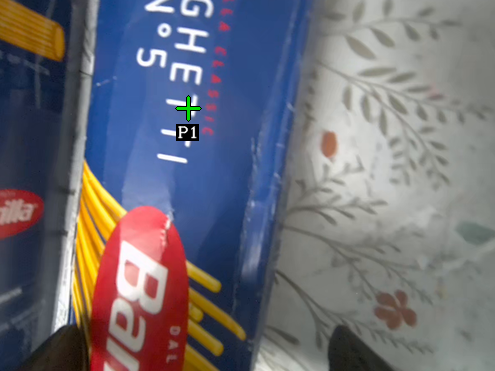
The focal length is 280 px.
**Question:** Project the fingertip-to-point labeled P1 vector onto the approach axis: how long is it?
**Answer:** 0.7 inches

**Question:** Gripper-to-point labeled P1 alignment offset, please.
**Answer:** Left 0.1 inches / up 2.7 inches

